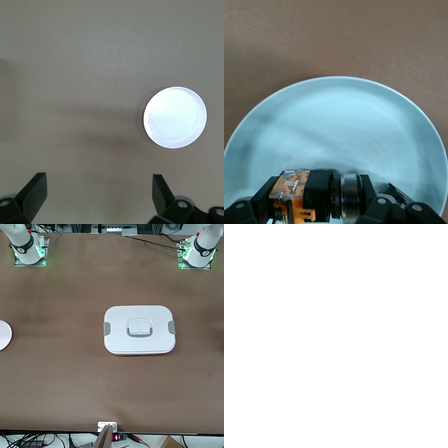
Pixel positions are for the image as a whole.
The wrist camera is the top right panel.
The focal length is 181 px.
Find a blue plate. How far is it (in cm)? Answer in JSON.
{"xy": [334, 121], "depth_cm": 15.2}
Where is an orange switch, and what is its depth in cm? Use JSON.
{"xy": [292, 195], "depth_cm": 12.2}
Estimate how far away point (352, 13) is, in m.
0.138
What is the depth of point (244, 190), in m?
0.155
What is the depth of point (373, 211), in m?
0.100
